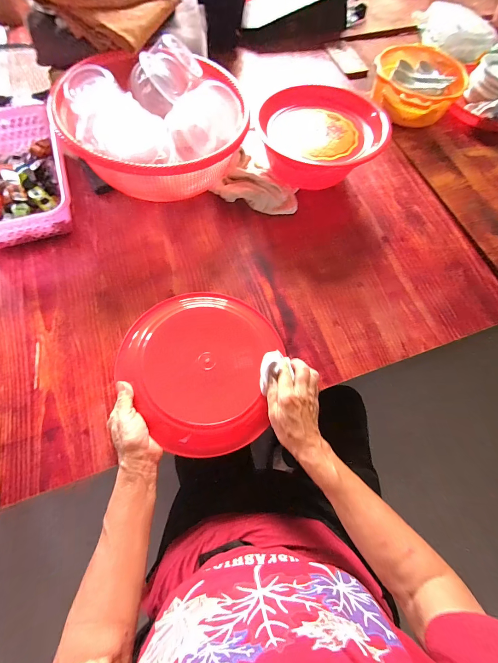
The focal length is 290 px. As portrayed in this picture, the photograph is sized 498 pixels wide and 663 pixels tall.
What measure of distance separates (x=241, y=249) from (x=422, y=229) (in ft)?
1.263

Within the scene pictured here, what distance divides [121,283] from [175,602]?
45.6 cm

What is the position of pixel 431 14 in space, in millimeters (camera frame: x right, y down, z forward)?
(530, -925, 831)

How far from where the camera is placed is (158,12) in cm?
57.5

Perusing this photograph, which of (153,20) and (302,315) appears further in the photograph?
(153,20)

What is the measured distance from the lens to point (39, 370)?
460 millimetres

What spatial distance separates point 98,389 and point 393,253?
596 mm

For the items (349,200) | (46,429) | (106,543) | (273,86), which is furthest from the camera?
(273,86)

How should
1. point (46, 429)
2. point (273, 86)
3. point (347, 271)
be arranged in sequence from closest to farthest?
point (46, 429)
point (347, 271)
point (273, 86)

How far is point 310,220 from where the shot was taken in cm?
59.5

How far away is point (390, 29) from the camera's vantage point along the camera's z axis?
0.872 meters

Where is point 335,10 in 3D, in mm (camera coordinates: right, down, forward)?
(249, -922, 819)

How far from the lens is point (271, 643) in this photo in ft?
0.724

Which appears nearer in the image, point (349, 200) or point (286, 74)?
point (349, 200)

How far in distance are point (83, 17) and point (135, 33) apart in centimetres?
8.8

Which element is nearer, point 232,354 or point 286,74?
point 232,354

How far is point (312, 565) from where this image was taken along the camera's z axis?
11.74 inches

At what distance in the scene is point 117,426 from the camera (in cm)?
37.7

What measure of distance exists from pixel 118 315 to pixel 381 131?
0.598m

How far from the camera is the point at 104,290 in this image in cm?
51.6

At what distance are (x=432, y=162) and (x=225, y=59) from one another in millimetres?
618

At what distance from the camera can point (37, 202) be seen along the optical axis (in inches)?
21.31

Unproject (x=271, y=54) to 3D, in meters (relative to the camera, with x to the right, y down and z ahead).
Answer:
(0.065, -0.785, 0.809)
